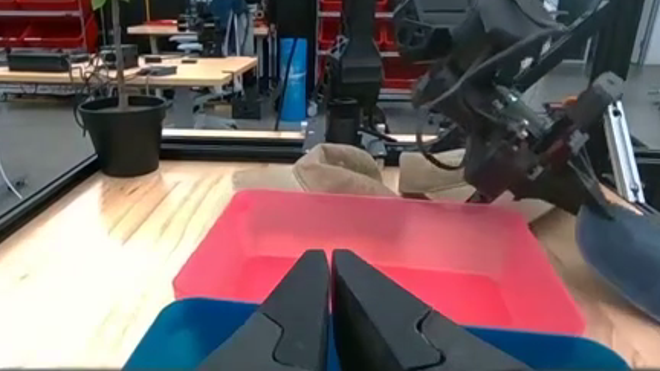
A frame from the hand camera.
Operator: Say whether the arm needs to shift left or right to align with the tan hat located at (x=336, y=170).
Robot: right
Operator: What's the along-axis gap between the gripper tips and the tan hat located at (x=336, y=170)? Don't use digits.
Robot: forty-three centimetres
